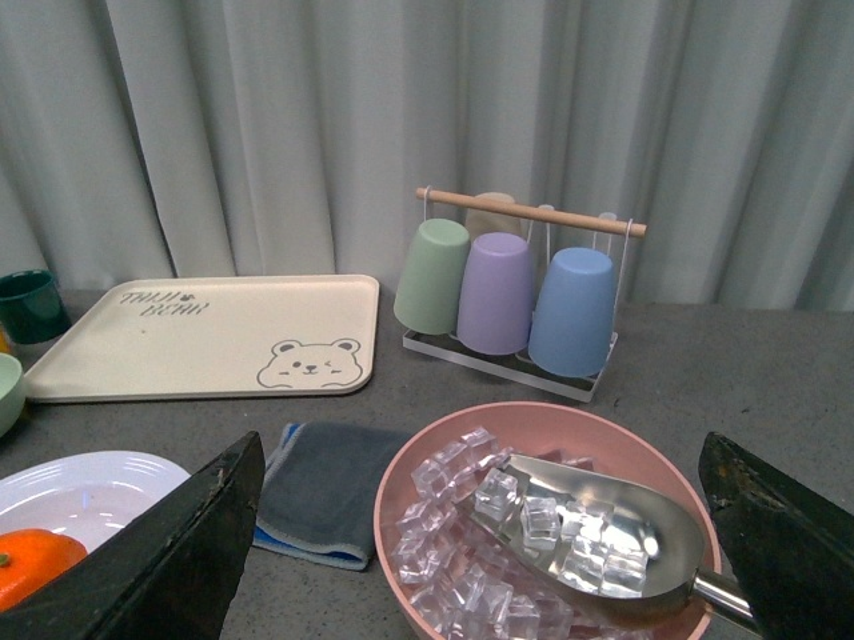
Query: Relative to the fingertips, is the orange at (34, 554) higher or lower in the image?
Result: lower
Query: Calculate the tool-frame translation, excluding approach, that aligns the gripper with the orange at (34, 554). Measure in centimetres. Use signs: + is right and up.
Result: -26.2, -22.7
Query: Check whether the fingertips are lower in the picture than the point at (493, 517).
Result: no
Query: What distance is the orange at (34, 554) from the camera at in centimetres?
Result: 33.9
